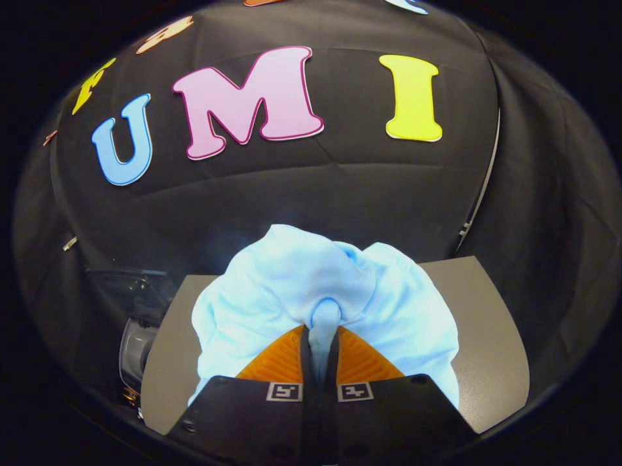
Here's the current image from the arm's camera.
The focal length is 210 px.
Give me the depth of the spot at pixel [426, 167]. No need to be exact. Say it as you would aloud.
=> forty-seven centimetres
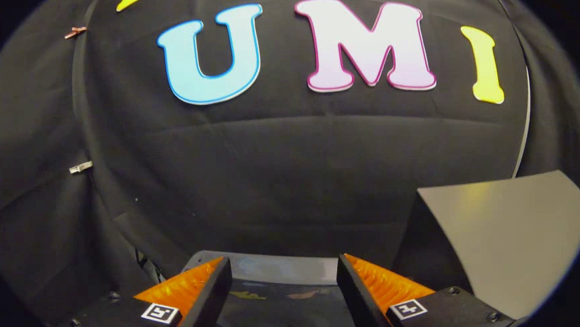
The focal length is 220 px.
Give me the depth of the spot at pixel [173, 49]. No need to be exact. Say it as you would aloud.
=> forty-eight centimetres
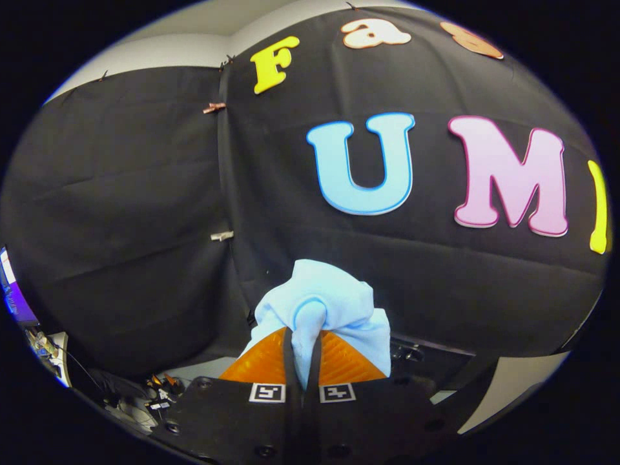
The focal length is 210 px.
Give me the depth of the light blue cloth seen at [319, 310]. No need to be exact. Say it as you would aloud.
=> thirteen centimetres
